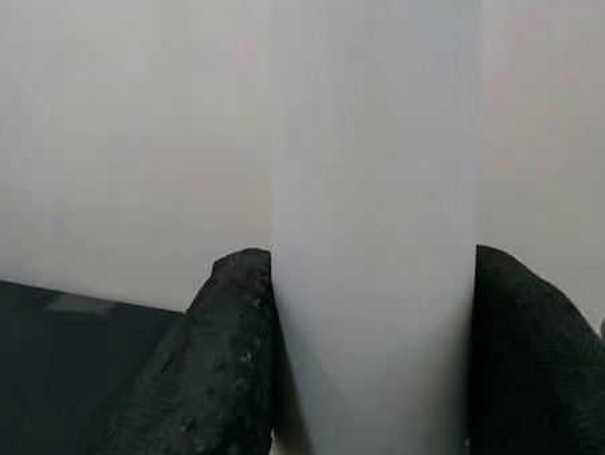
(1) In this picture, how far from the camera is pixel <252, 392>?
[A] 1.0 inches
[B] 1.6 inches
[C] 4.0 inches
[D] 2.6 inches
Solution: D
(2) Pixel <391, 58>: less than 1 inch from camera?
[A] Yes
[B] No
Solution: B
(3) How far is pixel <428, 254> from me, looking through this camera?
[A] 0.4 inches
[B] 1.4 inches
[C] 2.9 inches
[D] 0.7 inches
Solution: C
